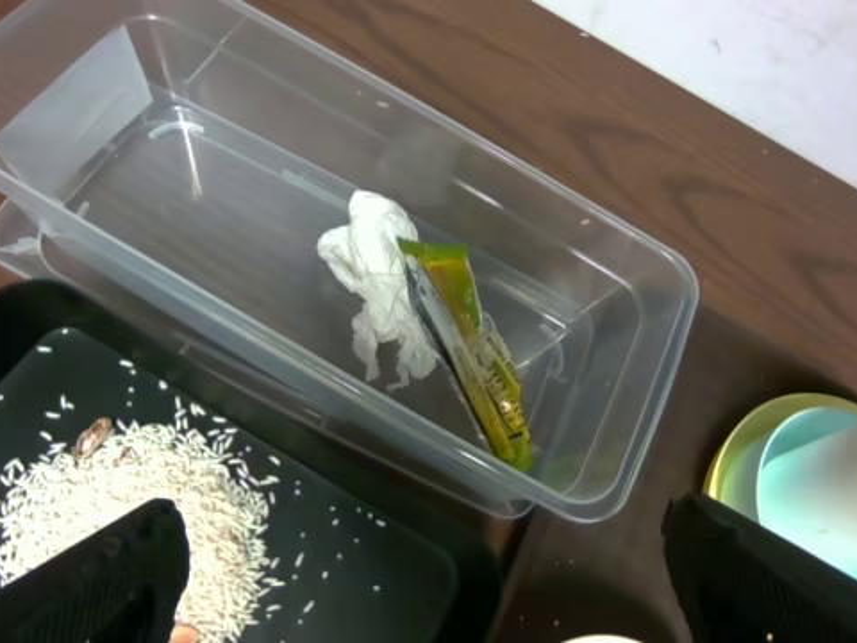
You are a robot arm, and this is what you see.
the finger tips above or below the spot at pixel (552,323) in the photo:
below
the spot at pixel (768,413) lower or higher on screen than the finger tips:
higher
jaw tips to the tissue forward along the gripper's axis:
221 mm
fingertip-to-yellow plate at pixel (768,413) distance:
325 mm
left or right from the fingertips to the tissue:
left
